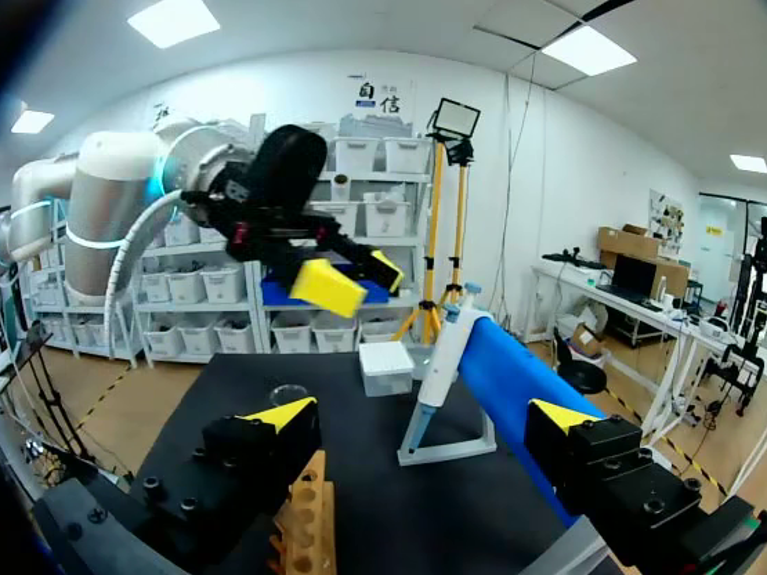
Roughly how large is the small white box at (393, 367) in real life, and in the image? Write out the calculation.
True span ≈ 10.5 cm
Opposite edges: (361, 371), (412, 366)
Apparent span = √((412 - 361)² + (371 - 366)²) = 51 px
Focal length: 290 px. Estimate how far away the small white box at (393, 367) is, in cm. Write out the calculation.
Depth = focal length × true span / apparent span = 290 × 10.5 / 51 = 59.7 cm
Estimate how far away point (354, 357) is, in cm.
74.3
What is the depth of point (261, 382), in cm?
58.5
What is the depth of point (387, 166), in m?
1.710
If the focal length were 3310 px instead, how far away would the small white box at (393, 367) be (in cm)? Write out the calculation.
Depth = focal length × true span / apparent span = 3310 × 10.5 / 51 = 681.5 cm
